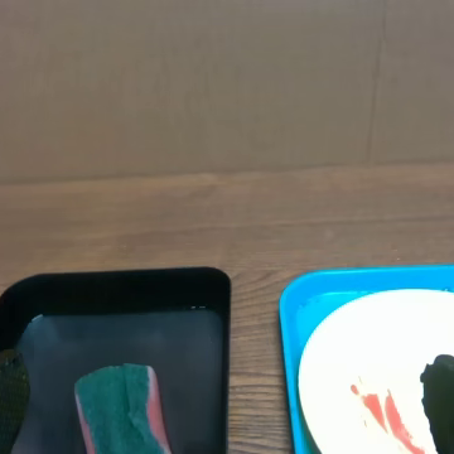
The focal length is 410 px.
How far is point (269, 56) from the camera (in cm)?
53.4
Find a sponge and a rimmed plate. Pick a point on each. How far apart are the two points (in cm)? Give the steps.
Sponge: at (117, 399), depth ≈ 24.8 cm
Rimmed plate: at (375, 342), depth ≈ 29.7 cm
Difference across the image ≈ 17.5 cm
Depth difference = 29.7 - 24.8 = 4.9 cm
Straight-line distance = √(difference across the image² + depth difference²) = √(17.5² + 4.9²) = 18.2 cm
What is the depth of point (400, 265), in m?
0.39
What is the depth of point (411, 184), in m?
0.53
